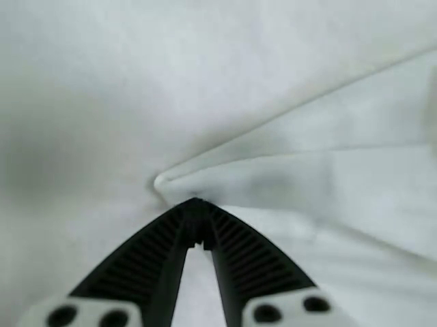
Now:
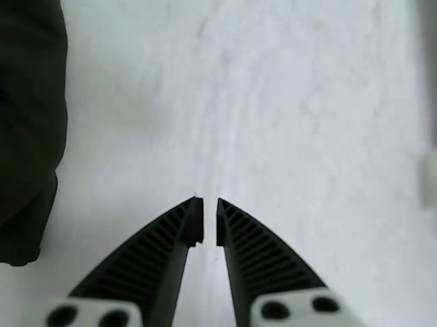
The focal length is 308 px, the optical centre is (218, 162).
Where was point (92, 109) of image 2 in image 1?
out of view
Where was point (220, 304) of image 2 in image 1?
out of view
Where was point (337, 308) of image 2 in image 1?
on the gripper
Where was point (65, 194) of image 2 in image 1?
out of view
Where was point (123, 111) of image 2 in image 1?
out of view
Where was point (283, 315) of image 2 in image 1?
on the gripper
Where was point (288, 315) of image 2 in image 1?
on the gripper
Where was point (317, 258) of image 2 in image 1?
out of view
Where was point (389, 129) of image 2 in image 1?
out of view
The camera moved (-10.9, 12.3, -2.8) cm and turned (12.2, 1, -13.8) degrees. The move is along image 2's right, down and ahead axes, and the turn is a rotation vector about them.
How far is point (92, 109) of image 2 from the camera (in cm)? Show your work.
In image 1: out of view, so can't triangulate
Depth ≈ 16.5 cm
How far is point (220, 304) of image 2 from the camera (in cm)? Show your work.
In image 1: out of view, so can't triangulate
Depth ≈ 18.9 cm
